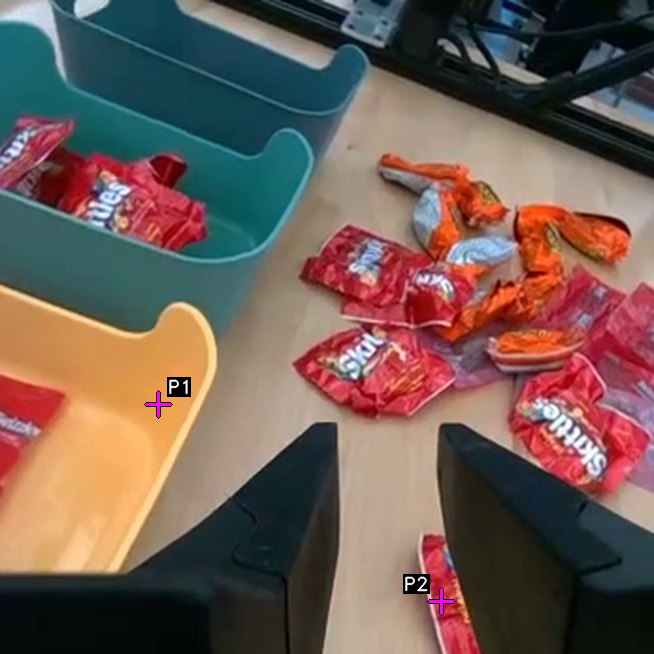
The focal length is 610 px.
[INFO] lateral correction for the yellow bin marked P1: Left.
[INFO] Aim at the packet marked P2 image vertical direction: Down.
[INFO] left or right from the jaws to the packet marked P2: Right.
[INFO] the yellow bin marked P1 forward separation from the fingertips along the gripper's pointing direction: 15 centimetres.
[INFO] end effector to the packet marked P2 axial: 11 centimetres.
